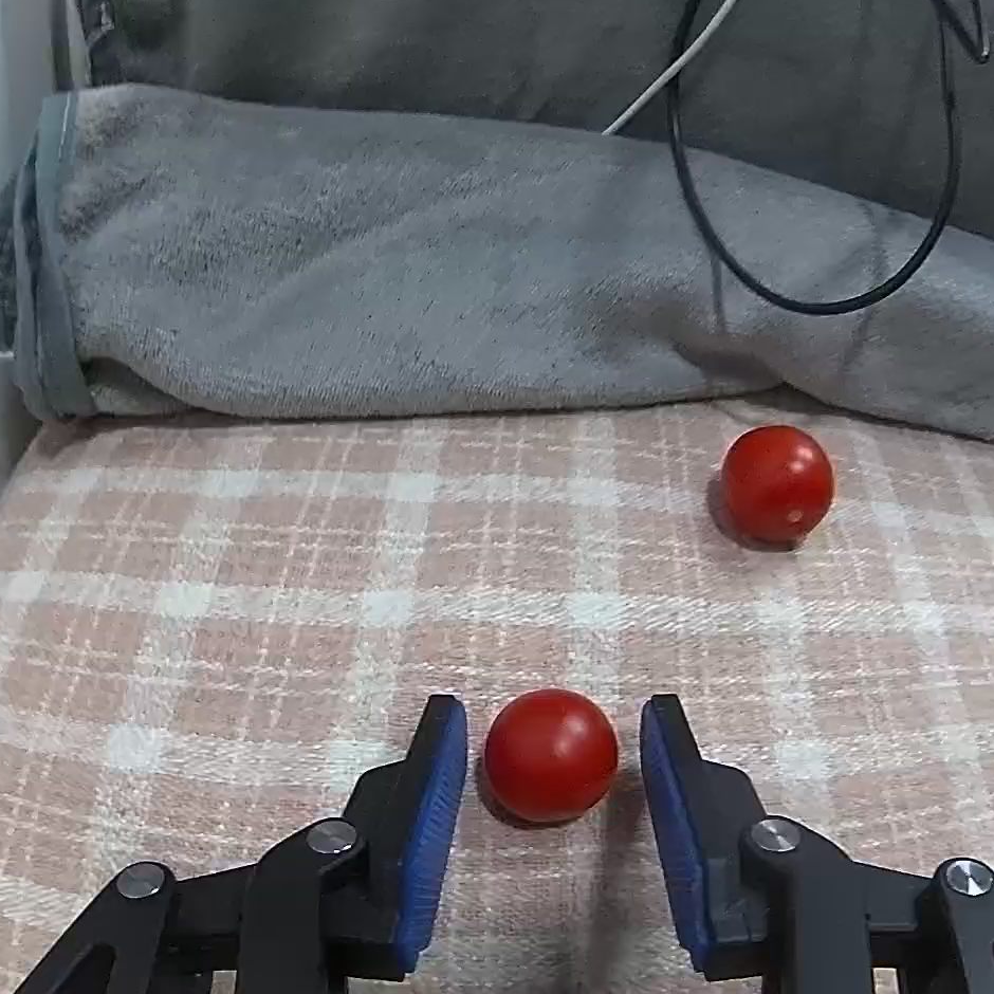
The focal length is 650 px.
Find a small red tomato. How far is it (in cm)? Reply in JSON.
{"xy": [552, 755], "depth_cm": 11.1}
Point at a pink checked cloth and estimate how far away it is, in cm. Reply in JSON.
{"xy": [249, 584], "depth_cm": 14.3}
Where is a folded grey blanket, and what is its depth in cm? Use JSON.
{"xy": [460, 265], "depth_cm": 17.4}
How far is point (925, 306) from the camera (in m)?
0.187
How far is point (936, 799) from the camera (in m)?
0.132
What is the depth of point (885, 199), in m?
0.205
